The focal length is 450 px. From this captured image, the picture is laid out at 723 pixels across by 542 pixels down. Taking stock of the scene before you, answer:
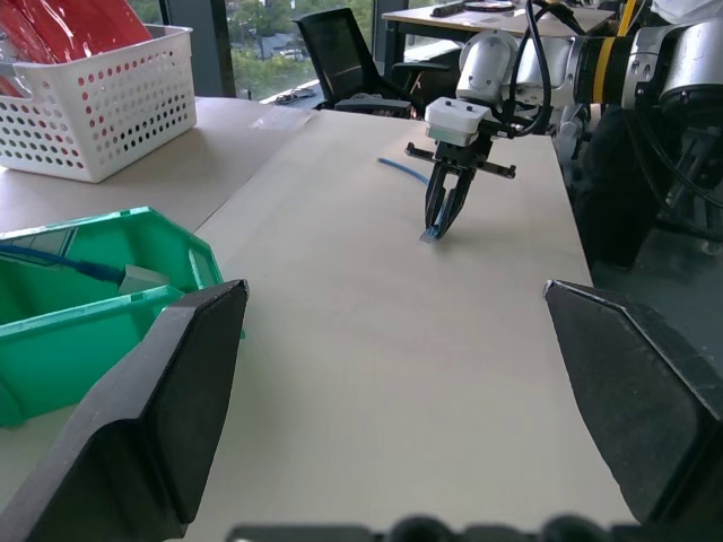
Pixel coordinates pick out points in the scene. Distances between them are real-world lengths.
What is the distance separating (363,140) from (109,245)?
40.5 centimetres

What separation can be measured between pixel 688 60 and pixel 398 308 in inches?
11.35

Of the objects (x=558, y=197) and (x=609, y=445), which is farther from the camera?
(x=558, y=197)

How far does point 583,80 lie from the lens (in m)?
0.375

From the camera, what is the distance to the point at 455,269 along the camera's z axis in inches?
15.74

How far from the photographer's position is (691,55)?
328 millimetres

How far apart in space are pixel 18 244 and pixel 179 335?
11.20 inches

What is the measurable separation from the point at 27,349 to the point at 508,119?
0.395m

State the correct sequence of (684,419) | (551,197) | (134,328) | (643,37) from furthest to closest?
(551,197)
(643,37)
(134,328)
(684,419)

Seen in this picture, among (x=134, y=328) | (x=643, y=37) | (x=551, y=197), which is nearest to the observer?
(x=134, y=328)

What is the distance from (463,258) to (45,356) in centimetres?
32.4

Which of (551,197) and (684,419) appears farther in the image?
(551,197)

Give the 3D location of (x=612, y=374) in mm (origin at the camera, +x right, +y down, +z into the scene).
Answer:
(45, 18, 79)

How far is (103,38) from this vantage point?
0.513 metres

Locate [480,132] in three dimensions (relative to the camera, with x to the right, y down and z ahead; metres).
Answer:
(0.105, -0.124, 0.392)

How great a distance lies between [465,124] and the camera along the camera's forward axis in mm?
370

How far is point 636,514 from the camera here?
71mm

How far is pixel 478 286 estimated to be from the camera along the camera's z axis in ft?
1.252

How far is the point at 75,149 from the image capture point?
482mm

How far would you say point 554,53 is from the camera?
375 mm

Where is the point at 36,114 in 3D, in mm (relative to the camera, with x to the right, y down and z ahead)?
(-344, -167, 464)

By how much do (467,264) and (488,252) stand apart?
1.23 inches

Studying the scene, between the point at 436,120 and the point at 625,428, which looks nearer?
the point at 625,428
